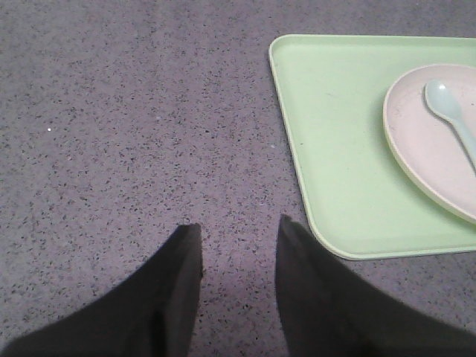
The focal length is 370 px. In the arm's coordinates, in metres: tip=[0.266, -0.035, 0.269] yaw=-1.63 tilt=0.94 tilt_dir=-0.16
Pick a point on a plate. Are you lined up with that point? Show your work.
Plate: pixel (427, 148)
Where the gripper would land if it went straight down: (198, 339)
Gap right in the image ≈ 0.207 m
Gap up in the image ≈ 0.174 m
Image right, in the arm's axes = (cos(yaw), sin(yaw)) = (cos(-1.63), sin(-1.63)) = (-0.059, -0.998)
Image up, in the arm's axes = (-sin(yaw), cos(yaw)) = (0.998, -0.059)
Move = gap right × image right + gap up × image up = 0.207 × (-0.059, -0.998) + 0.174 × (0.998, -0.059) = (0.161, -0.217) m
Goal = tip + move = (0.266, -0.035) + (0.161, -0.217) = (0.427, -0.252) m
Length of the move = √(0.161² + (-0.217)²) = 0.270 m
Lined up (within 0.02 m)? 0.270 ≥ 0.02, so no
